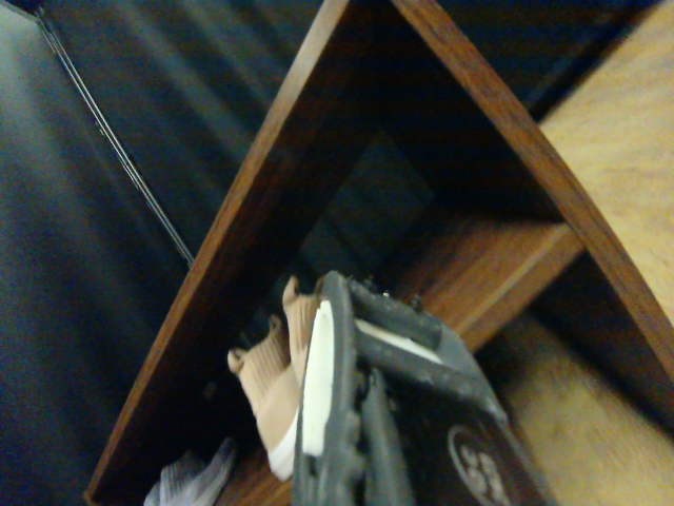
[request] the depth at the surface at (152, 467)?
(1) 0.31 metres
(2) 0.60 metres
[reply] 1
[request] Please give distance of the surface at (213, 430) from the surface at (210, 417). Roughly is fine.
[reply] 0.02 metres
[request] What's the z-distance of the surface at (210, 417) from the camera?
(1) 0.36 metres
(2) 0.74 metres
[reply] 1
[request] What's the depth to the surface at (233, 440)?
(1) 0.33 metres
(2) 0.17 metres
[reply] 1
